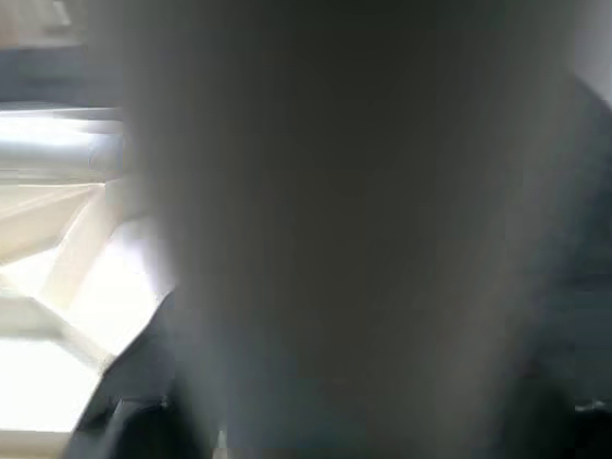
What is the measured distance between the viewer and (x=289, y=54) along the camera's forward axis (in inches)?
1.81

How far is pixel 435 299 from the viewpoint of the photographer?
0.184 feet

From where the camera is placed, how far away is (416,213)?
51 mm

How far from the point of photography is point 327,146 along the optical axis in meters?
0.05

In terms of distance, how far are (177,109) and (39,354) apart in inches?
7.34

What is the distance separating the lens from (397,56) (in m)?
0.04

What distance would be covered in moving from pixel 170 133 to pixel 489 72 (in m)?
0.04

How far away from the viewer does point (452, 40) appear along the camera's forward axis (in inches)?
1.73

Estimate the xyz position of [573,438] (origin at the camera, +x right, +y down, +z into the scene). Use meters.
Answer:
(0.036, 0.028, 0.062)

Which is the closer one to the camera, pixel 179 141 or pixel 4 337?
pixel 179 141

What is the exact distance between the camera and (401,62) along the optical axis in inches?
1.74

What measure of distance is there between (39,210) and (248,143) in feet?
0.84

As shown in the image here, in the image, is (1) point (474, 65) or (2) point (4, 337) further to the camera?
(2) point (4, 337)

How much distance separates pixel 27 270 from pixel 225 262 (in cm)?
22.8

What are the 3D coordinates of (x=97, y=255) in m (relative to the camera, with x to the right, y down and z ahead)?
(-0.119, 0.015, 0.249)

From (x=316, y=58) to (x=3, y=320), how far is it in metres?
0.22

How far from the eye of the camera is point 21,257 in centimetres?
24.9

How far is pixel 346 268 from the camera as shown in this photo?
55 mm

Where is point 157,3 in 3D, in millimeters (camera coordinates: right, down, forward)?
(-17, -25, 48)
